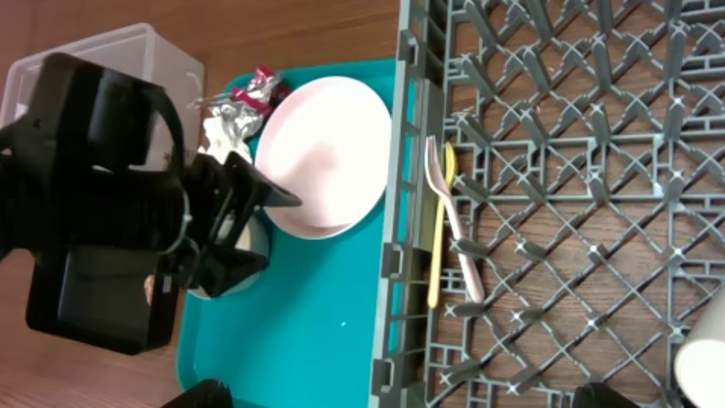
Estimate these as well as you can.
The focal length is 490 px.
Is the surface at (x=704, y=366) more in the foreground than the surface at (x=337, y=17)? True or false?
true

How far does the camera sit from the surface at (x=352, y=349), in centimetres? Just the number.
51.7

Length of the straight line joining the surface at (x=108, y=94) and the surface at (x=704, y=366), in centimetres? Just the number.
40.9

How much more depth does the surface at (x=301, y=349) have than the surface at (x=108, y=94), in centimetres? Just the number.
21.8

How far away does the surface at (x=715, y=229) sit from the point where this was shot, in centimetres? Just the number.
36.2

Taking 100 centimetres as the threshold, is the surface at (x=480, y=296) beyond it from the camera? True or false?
false

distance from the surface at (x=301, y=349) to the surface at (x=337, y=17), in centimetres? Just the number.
39.8

